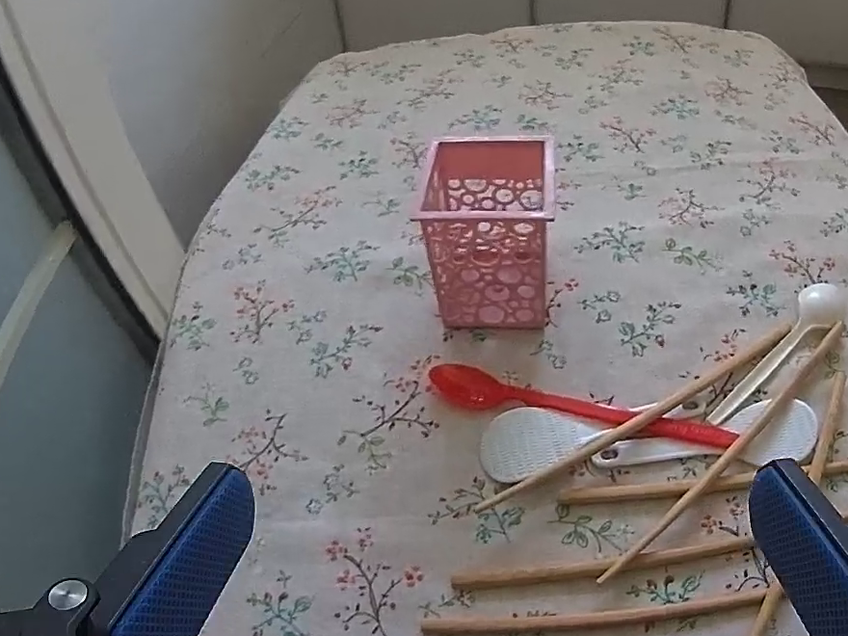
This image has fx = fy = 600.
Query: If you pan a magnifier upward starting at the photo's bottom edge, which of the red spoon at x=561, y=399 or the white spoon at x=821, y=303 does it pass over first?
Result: the red spoon
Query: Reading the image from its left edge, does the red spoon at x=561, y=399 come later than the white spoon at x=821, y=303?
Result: no
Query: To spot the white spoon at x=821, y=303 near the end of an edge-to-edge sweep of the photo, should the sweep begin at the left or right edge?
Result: left
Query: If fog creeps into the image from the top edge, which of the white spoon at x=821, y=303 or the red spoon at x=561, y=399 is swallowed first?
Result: the white spoon
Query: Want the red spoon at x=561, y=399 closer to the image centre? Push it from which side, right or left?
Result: right
